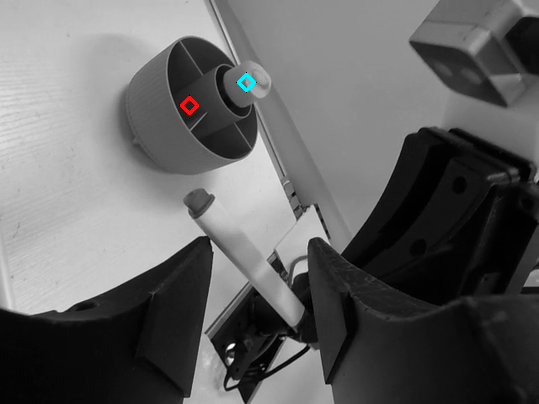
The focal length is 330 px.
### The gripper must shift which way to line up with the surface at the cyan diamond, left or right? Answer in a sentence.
The answer is left.

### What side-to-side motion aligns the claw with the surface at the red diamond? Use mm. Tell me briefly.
Estimate: 85 millimeters left.

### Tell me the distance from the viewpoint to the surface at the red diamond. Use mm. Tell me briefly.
Depth: 369 millimeters.

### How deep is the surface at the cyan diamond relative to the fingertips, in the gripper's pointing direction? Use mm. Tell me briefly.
231 millimeters along the approach axis.

